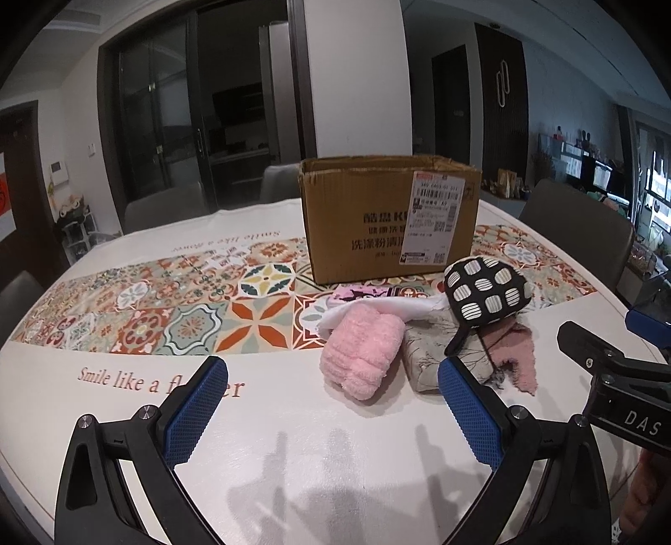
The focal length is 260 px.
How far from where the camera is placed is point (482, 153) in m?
2.066

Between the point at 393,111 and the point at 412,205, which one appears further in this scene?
the point at 393,111

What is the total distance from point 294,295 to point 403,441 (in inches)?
9.02

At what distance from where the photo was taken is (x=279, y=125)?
145.0 centimetres

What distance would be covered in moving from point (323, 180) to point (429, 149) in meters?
3.791

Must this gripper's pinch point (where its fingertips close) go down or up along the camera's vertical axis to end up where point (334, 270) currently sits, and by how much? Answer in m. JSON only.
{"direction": "up", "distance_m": 0.054}

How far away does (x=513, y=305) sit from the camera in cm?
20.6

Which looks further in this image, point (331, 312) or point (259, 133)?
point (259, 133)

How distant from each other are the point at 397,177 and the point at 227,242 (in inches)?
15.45

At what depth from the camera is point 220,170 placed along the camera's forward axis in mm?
3076

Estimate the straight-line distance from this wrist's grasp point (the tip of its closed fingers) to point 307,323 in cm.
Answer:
16.4

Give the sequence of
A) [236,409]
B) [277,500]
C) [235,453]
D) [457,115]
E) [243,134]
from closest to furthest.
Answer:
[277,500] < [235,453] < [236,409] < [457,115] < [243,134]

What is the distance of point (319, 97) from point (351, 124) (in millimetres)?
253

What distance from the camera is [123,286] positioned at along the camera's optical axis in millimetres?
408

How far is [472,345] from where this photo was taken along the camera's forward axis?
209 mm

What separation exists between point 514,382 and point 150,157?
7.039 ft

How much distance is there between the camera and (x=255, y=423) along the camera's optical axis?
19.0cm

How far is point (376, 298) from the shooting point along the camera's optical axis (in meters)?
0.237

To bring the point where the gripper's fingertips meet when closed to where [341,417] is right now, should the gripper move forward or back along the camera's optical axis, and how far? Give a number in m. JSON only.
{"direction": "forward", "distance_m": 0.062}

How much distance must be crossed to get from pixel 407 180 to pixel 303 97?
4.473 feet

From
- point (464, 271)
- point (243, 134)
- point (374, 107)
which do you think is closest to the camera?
point (464, 271)

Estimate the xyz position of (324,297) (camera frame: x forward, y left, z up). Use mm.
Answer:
(331, 10, -16)

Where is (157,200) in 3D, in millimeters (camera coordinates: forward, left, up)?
(741, 634, 307)

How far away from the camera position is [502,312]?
207 mm

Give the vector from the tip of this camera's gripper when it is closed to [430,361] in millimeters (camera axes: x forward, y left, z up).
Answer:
(64, -80, -28)

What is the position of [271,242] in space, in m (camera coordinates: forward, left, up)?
(0.493, 0.120, 0.083)

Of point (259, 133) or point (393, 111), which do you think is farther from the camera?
point (259, 133)
